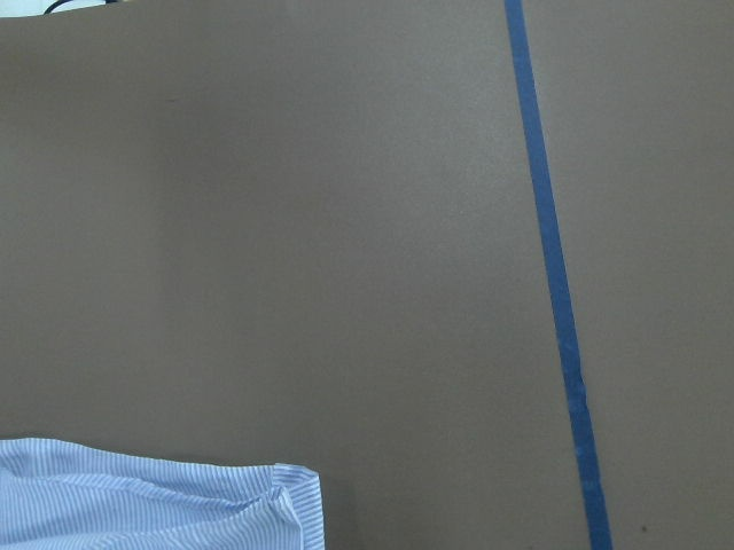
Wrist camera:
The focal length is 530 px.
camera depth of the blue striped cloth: 11.2 in
